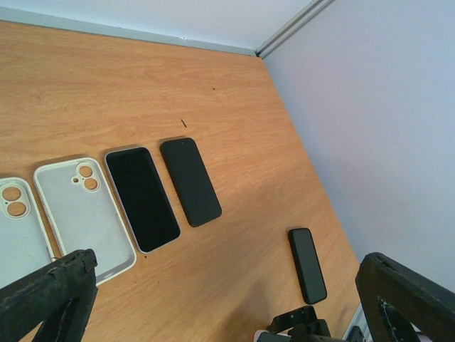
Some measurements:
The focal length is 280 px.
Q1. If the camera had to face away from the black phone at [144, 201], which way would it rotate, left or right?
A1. right

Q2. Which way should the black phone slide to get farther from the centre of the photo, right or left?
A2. left

